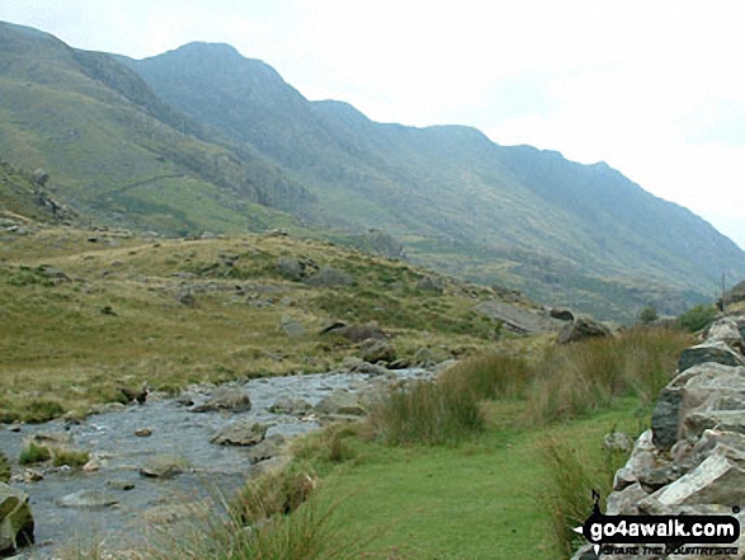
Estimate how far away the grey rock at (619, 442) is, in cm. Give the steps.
Edges: (602, 438), (632, 443)
Actual span: about 33.6 cm
Apparent span = sqrt((632 - 602)^2 + (443 - 438)^2) = 30 px
Focal length: about 750 px
Depth = focal length * actual span / apparent span = 750 * 33.6 / 30 = 840.0 cm
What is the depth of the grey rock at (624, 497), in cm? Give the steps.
Edges: (608, 496), (647, 495)
Actual span: about 27.1 cm
Apparent span = sqrt((647 - 608)^2 + (496 - 495)^2) = 39 px
Depth = focal length * actual span / apparent span = 750 * 27.1 / 39 = 521.2 cm
